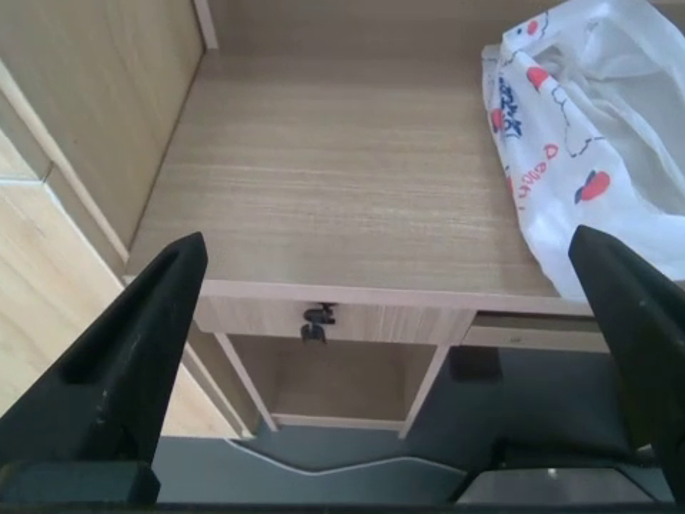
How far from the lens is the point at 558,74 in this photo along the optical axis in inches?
20.05

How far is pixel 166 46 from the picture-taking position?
44.9 cm

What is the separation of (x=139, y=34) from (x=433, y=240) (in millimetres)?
304

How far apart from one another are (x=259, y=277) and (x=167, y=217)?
0.105m

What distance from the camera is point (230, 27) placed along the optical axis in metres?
0.571

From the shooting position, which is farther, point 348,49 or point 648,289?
point 348,49

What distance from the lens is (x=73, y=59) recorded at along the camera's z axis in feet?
1.005

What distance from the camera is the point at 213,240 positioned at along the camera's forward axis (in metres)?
0.398

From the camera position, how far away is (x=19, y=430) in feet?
0.235

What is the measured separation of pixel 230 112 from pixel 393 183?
0.622ft

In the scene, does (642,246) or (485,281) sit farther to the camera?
(485,281)

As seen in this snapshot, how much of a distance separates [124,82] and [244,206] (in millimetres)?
137

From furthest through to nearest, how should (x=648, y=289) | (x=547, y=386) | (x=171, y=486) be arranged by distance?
1. (x=547, y=386)
2. (x=171, y=486)
3. (x=648, y=289)

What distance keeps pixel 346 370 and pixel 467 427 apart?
0.957 ft

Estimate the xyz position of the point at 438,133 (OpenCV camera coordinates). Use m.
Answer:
(0.098, -0.125, 0.477)

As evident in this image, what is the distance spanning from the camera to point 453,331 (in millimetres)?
471

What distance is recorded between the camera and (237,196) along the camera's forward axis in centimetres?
42.5

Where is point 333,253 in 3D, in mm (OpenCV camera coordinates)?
(-8, -3, 393)

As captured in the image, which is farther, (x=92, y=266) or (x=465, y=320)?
(x=465, y=320)

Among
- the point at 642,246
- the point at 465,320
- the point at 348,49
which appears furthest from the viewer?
the point at 348,49

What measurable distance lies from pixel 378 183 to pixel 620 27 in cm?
30.4

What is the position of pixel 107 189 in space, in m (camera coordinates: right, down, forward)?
(-0.179, -0.052, 0.356)

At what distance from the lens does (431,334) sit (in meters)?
0.479
